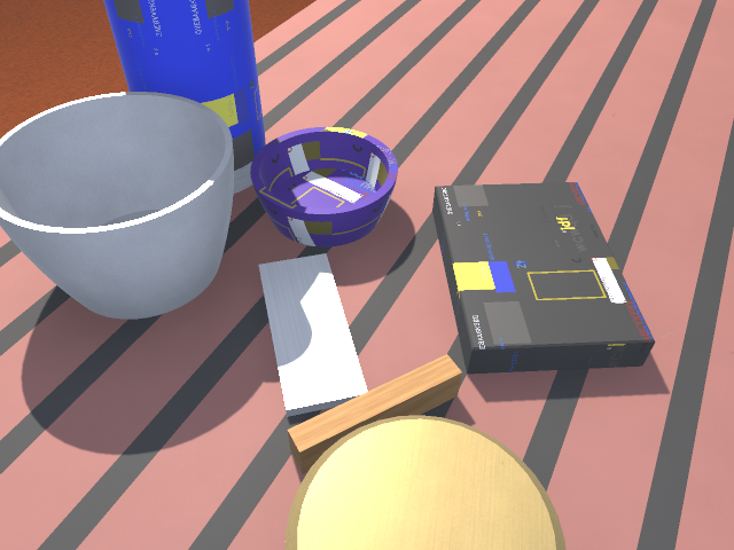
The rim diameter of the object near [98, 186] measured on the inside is 9.8 cm.
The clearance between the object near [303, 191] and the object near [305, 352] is 0.8 cm.
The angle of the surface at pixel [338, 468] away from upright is 90 deg.
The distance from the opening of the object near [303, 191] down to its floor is 2.1 cm.
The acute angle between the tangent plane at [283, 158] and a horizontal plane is 76 deg.
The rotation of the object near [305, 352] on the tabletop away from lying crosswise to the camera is 76 deg.
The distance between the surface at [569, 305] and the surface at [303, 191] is 15.5 cm.
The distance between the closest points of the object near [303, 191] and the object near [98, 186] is 1.4 cm.
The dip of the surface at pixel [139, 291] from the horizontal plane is 75 deg.
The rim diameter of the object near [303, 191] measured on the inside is 6.8 cm.
